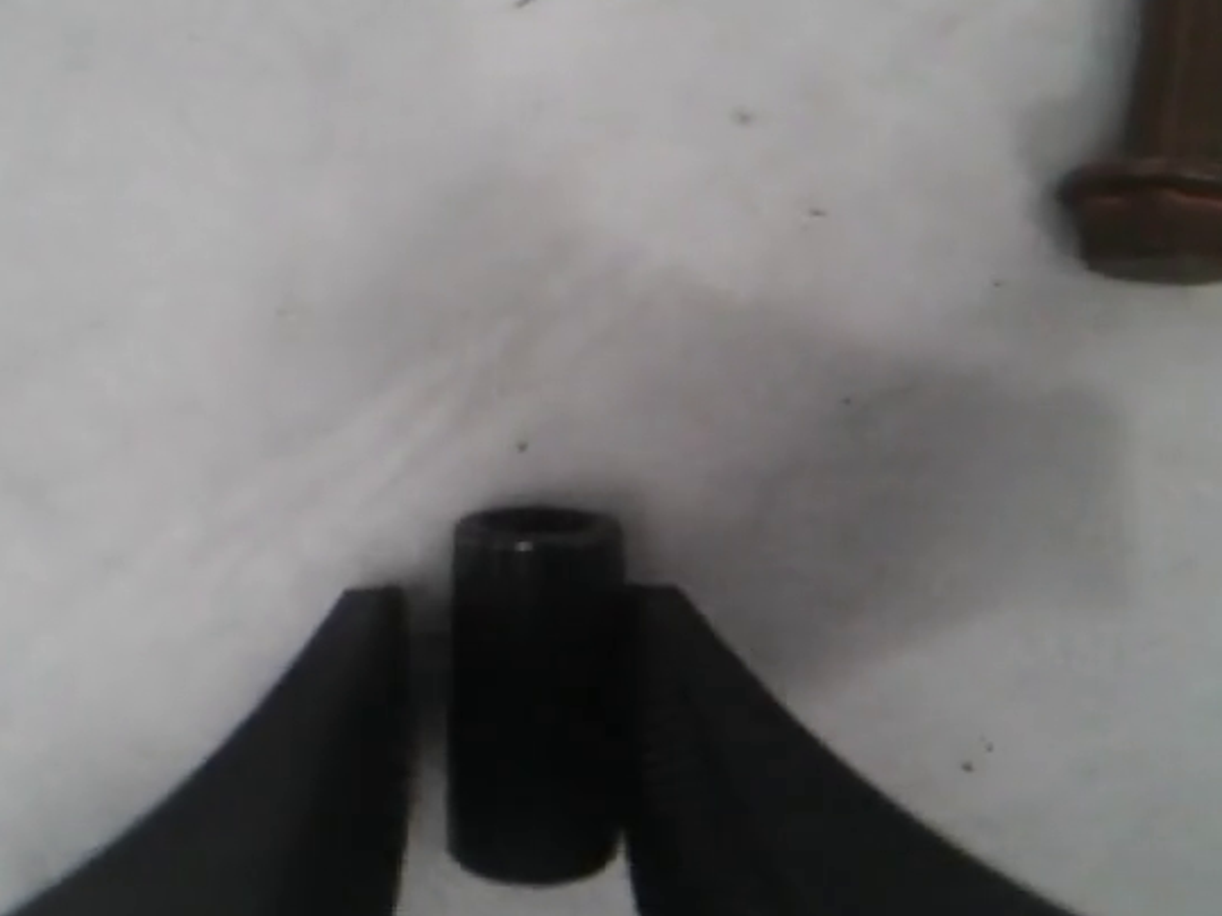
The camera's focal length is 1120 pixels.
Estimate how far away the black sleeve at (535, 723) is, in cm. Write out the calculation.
True size ≈ 3.7 cm
Opposite edges: (533, 885), (539, 506)
Size in the image = √((539 - 533)² + (885 - 506)²) = 379 px
Depth = focal length · true size / size in the image = 1120 · 3.7 / 379 = 10.9 cm
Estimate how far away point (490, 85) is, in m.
0.122
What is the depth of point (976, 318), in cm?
12.8
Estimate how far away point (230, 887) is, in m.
0.066
